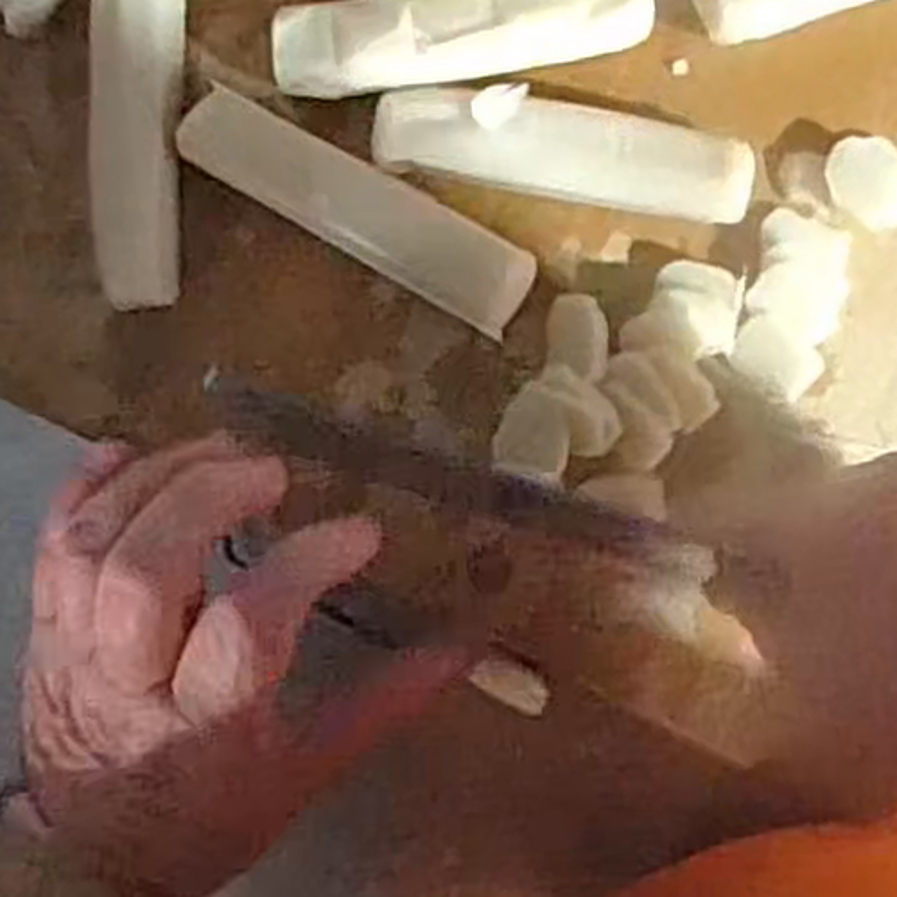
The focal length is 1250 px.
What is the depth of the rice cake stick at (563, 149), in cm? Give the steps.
Opposite edges: (375, 112), (756, 186)
Actual size ≈ 13.5 cm
Size in the image = √((756 − 375)² + (186 − 112)²) = 388 px
Distance from the camera = focal length × actual size ÷ size in the image = 1250 × 13.5 ÷ 388 = 43.5 cm
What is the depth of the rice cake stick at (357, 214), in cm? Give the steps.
Opposite edges: (188, 111), (522, 303)
Actual size ≈ 13.5 cm
Size in the image = √((522 − 188)² + (303 − 111)²) = 385 px
Distance from the camera = focal length × actual size ÷ size in the image = 1250 × 13.5 ÷ 385 = 43.8 cm
